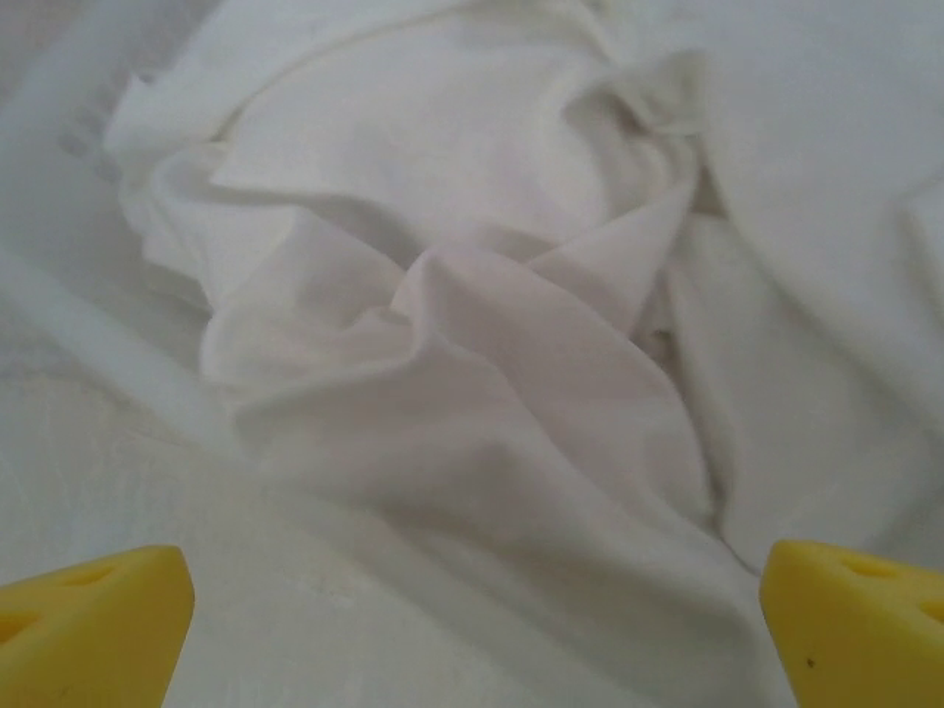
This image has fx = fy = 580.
What is the full left/right, up/down, forward/back move of the jaws toward the white cloth at <428, 205>? Measure in cm.
Looks like 1.2 cm to the left, 4.0 cm up and 8.8 cm forward.
